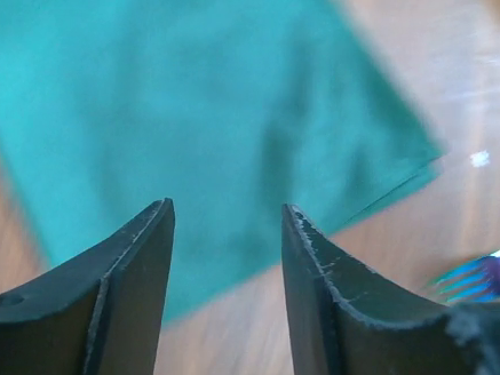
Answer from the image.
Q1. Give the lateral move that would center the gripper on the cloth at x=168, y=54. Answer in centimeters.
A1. 4.2 cm left.

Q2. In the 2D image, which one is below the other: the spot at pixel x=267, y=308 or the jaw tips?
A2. The spot at pixel x=267, y=308.

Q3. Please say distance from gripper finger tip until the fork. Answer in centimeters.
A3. 17.1 cm.

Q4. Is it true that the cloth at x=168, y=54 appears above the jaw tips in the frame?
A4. Yes.

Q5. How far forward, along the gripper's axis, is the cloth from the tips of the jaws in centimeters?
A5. 14.5 cm.

